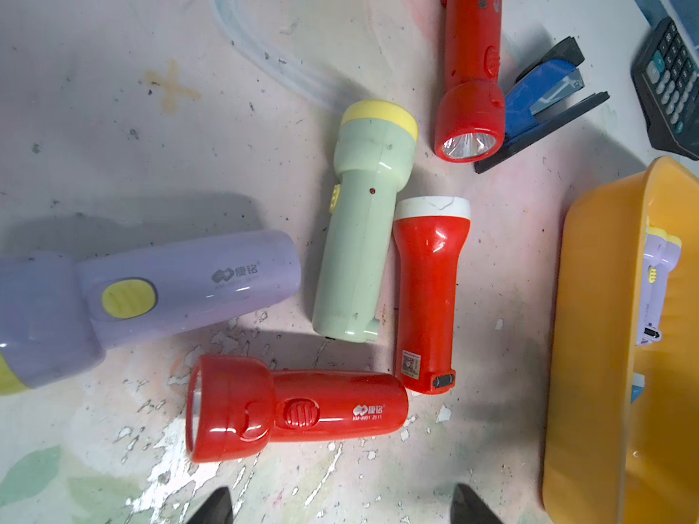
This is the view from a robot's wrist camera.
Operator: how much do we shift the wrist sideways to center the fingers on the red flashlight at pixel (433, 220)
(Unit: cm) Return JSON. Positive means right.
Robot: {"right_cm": 5.5}
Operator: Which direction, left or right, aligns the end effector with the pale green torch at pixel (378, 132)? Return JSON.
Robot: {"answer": "right"}
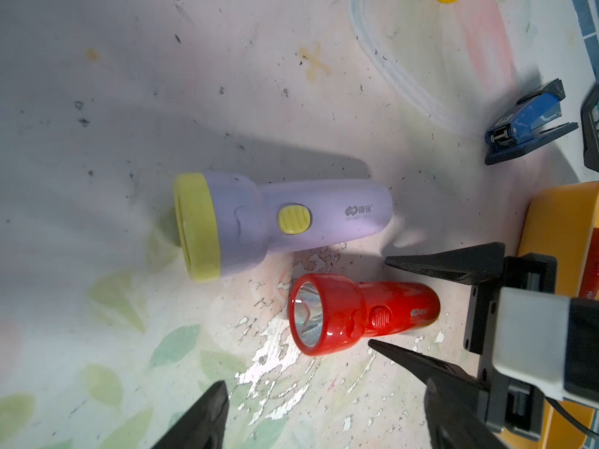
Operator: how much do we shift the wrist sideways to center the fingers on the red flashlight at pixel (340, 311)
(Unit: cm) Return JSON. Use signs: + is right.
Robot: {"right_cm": 0.8}
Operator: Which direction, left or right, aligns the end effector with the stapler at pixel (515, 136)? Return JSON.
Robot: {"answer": "right"}
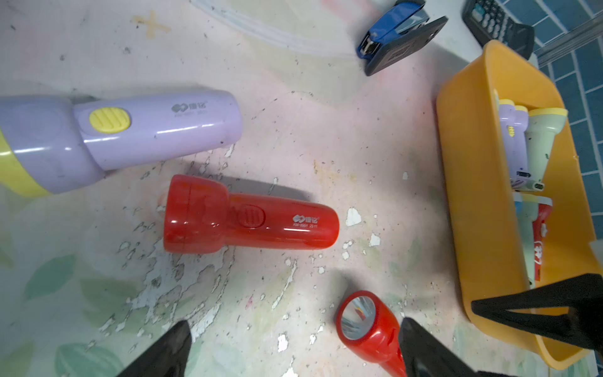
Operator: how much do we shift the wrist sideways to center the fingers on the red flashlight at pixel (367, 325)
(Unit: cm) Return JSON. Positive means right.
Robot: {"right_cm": 5.7}
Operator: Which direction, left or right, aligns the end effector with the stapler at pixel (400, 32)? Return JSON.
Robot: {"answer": "right"}
